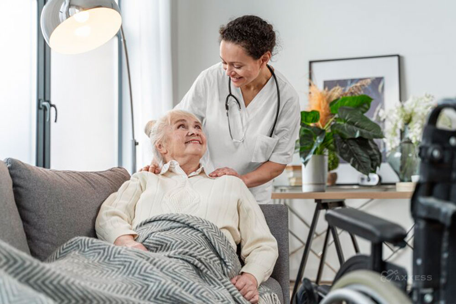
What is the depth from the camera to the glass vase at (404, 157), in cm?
320.3
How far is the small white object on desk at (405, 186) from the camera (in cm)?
312.3
